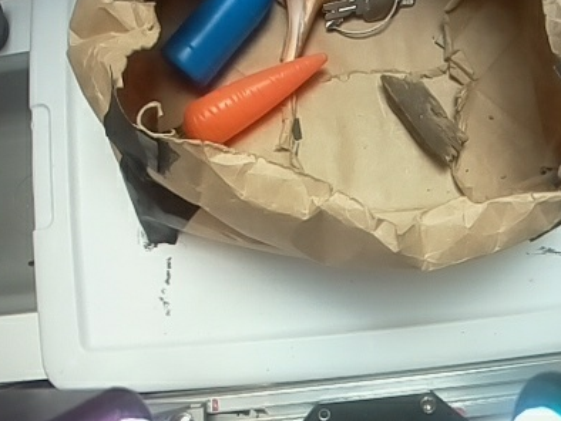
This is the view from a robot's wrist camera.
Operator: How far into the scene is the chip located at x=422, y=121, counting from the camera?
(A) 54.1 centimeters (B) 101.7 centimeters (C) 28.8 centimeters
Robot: (C) 28.8 centimeters
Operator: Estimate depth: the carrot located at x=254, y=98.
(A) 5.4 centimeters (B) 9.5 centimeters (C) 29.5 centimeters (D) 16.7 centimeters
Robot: (C) 29.5 centimeters
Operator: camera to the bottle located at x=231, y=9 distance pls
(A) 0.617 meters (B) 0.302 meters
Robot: (B) 0.302 meters
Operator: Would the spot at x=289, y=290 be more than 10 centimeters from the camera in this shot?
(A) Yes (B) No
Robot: (A) Yes
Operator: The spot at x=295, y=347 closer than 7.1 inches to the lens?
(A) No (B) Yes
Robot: (A) No
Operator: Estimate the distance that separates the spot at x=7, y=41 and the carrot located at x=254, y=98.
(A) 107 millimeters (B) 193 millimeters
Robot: (B) 193 millimeters
